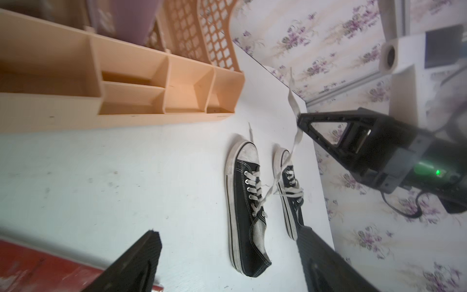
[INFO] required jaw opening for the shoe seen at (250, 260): 72 mm
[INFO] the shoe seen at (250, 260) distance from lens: 311 mm
